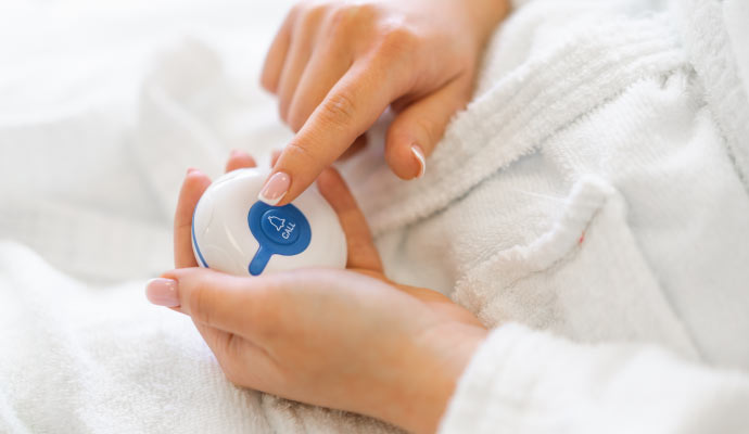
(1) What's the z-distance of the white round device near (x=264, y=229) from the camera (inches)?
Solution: Roughly 14.0 inches from the viewpoint.
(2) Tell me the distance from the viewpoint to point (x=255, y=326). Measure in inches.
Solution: That's 12.5 inches.
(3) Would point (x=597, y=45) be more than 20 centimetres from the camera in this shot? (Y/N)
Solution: Y
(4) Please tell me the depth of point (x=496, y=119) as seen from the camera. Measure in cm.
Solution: Somewhere near 38.1 centimetres.
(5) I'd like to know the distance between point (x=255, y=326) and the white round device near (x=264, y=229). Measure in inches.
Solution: About 2.0 inches, straight-line.
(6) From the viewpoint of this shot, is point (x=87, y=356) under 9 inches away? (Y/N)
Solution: N
